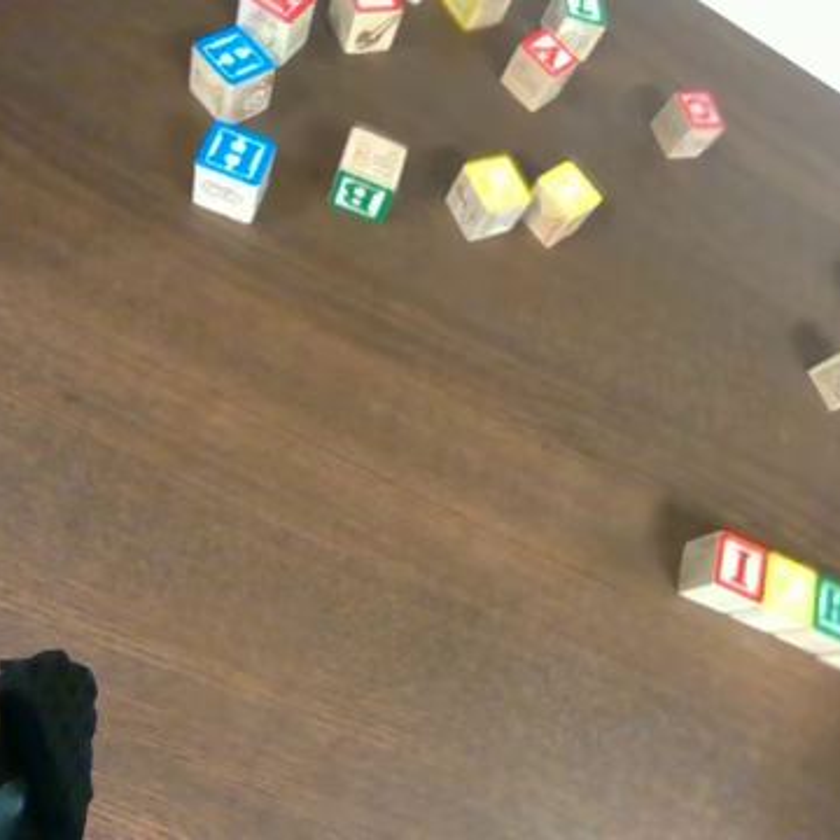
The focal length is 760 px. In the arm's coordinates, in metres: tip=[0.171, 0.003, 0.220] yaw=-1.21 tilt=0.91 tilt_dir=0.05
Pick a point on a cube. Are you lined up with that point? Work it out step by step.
Cube: pixel (236, 159)
Spot straight below the gripper: (251, 717)
Offset right in the picture ≈ -0.037 m
Offset up in the picture ≈ 0.238 m
Picture right, in the arm's axes = (cos(yaw), sin(yaw)) = (cos(-1.21), sin(-1.21)) = (0.353, -0.936)
Picture up, in the arm's axes = (-sin(yaw), cos(yaw)) = (0.936, 0.353)
Move = offset right * picture right + offset up * picture up = -0.037 * (0.353, -0.936) + 0.238 * (0.936, 0.353) = (0.210, 0.119) m
Goal = tip + move = (0.171, 0.003) + (0.210, 0.119) = (0.381, 0.122) m
Length of the move = sqrt(0.210^2 + 0.119^2) = 0.241 m
Lined up (within 0.02 m)? 0.241 >= 0.02, so no
